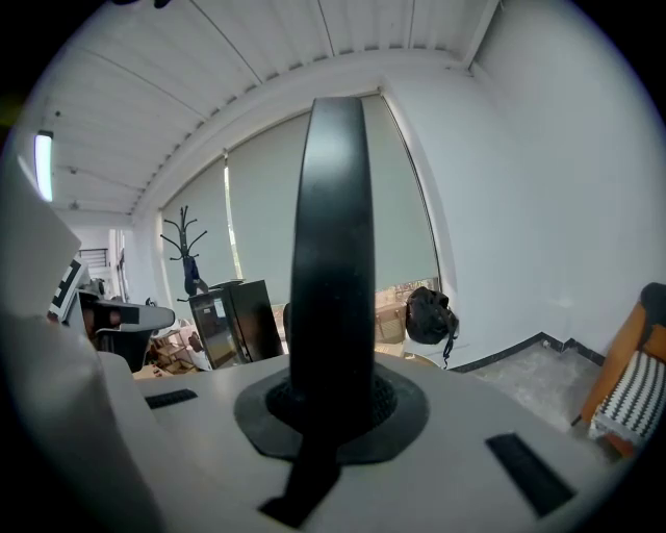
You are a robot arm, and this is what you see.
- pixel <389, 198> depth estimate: 115 cm
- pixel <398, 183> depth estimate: 113 cm
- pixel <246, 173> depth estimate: 138 cm
